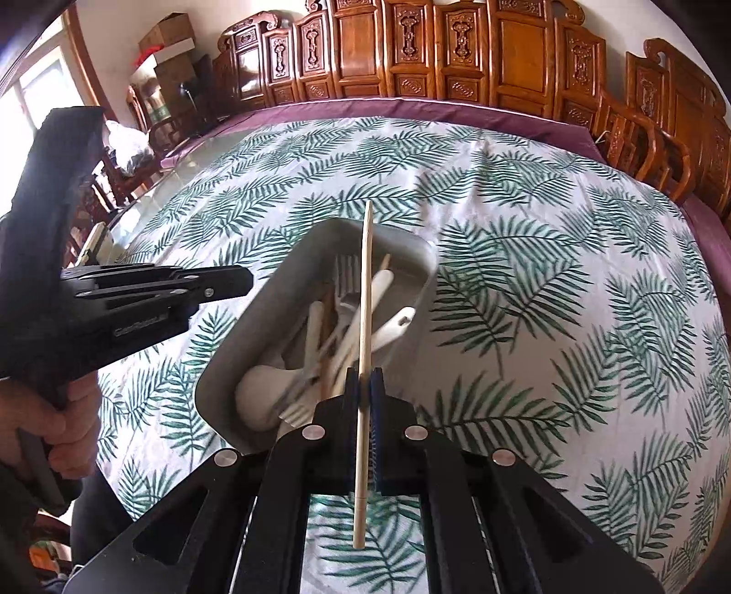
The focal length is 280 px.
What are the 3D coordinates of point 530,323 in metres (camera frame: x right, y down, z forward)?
(0.148, 0.014, 0.219)

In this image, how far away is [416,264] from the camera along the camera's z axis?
241mm

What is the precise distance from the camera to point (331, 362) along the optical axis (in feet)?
0.70

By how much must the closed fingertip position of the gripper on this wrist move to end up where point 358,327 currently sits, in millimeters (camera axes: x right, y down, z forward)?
(-5, -22, 89)

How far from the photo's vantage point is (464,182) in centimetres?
34.0

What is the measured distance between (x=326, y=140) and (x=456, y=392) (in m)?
0.51

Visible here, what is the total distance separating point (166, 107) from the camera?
3.440ft

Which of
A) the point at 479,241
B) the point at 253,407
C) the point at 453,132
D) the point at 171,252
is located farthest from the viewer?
the point at 453,132

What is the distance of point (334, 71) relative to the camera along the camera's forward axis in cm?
95.0

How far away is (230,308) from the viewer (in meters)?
0.28

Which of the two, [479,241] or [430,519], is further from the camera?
[479,241]

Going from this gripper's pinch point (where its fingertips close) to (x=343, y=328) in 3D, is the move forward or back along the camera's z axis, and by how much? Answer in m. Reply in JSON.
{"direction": "forward", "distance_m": 0.107}

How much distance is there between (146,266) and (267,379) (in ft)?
0.40

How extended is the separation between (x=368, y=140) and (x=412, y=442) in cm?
50.5

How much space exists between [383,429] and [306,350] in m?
0.15

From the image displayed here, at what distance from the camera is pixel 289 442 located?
0.241ft

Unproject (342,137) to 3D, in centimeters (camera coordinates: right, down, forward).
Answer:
(-4.2, -33.6, 47.9)

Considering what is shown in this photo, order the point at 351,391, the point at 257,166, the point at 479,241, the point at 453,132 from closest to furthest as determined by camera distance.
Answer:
the point at 351,391 < the point at 479,241 < the point at 453,132 < the point at 257,166

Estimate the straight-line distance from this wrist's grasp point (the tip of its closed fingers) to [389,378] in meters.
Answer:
0.05

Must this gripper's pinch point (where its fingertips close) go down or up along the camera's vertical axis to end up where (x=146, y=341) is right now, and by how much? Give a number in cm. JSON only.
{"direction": "up", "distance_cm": 2.4}

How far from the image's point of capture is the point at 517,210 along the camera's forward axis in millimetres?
298

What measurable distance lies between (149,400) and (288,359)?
0.18m

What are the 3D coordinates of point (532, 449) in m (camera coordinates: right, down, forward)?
(0.126, 0.105, 0.164)

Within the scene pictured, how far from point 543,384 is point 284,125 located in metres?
0.76

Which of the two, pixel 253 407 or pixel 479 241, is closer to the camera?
pixel 253 407

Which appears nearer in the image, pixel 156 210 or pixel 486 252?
pixel 486 252

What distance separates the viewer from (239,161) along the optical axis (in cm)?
51.1
